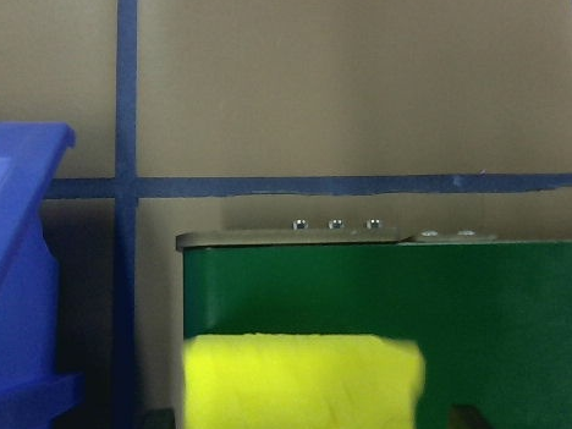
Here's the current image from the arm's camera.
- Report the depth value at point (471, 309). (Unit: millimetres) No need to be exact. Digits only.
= 203
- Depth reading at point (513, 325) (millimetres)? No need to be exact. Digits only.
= 204
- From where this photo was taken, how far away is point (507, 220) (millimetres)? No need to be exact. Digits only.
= 286
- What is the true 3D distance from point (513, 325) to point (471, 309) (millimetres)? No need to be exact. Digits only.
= 16
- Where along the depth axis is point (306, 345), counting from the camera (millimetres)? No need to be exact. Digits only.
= 183
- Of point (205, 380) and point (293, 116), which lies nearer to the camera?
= point (205, 380)
